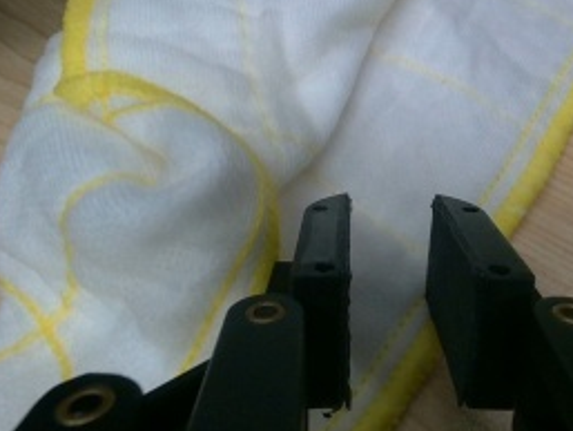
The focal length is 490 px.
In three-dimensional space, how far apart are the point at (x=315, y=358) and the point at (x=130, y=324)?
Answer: roughly 3.5 cm
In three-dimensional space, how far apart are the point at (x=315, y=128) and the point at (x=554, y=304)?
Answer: roughly 7.7 cm
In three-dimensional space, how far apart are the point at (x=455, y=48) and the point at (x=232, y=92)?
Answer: roughly 7.3 cm
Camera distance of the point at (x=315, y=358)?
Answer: That's 7.5 cm.
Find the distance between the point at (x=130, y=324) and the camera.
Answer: The camera is 9.0 cm from the point at (x=130, y=324).
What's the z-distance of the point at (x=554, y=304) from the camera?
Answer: 6.5 cm or so.
